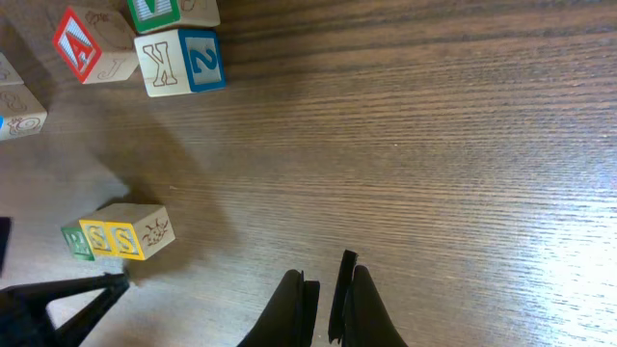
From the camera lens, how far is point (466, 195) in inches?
6.10

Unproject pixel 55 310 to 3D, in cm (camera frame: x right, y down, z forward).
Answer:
(-31.8, 17.6, 39.4)

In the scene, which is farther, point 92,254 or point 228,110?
point 92,254

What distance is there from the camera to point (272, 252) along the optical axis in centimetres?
21.4

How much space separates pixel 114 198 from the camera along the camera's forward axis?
0.260 m

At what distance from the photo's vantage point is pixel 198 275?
25.3cm

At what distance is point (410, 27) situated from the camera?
0.141 m

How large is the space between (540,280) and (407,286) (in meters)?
0.066

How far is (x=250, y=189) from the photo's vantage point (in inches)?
8.02

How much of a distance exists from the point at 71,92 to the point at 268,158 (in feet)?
0.566

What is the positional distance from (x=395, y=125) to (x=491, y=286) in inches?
3.95

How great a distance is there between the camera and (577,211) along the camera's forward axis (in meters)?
0.139

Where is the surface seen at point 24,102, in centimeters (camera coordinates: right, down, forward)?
(-22.5, -5.6, 24.8)

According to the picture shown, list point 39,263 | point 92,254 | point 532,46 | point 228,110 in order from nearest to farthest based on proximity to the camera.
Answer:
point 532,46
point 228,110
point 92,254
point 39,263

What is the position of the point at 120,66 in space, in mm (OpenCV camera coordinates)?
(-115, -66, 193)

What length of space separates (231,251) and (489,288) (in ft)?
0.541

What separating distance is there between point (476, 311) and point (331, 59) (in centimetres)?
15.9

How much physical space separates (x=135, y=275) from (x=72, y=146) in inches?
4.96

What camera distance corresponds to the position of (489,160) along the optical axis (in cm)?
14.6

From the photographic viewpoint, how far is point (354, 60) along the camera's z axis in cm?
15.4

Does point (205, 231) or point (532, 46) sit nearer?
point (532, 46)

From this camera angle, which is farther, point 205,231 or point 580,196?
point 205,231

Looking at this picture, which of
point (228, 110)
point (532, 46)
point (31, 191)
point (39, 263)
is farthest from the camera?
point (39, 263)
